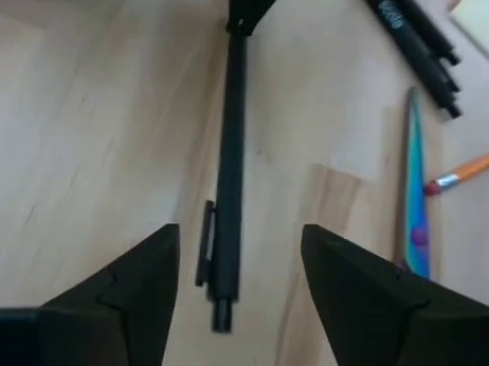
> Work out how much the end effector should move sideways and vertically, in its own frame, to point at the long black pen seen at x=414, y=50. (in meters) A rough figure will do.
0.11 to the right, 0.06 up
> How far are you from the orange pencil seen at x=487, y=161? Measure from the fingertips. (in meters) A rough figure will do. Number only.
0.19
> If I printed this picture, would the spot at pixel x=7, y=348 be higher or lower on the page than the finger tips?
lower
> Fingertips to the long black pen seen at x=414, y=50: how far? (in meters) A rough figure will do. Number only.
0.18
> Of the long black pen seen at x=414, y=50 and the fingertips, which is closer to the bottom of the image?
the fingertips
